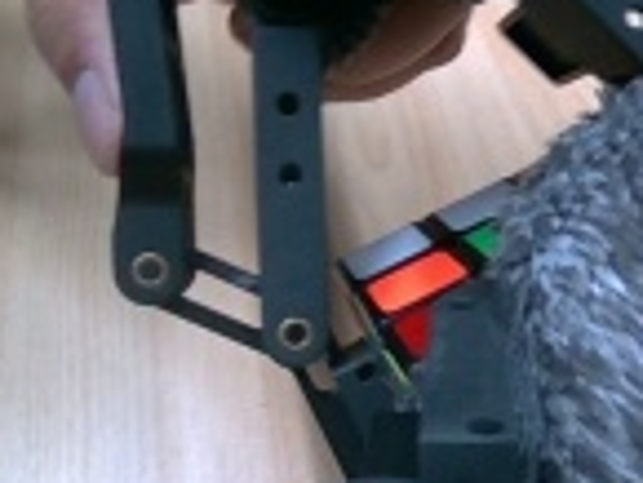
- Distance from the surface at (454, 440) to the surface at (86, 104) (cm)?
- 9.9 cm
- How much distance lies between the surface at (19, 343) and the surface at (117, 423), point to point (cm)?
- 3.8 cm
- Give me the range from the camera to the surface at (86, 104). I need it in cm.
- 15.2 cm
